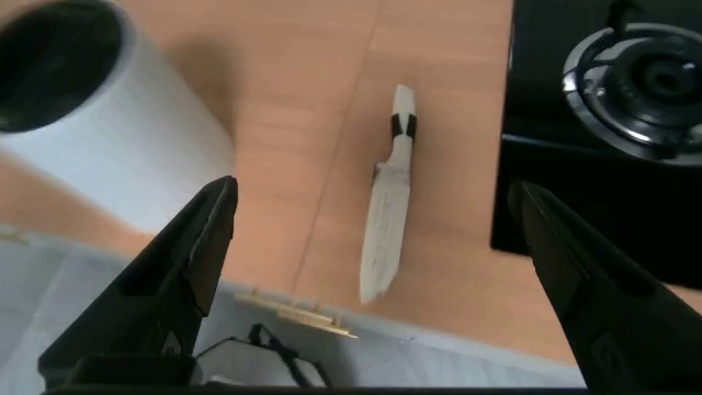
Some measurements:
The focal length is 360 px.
**Question:** Grasp planning: width of the knife, in millimeters? Roughly is fine. Return JSON.
**Answer:** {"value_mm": 43}

**Question:** The knife or the holder, farther from camera? Return JSON.
**Answer:** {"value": "knife"}

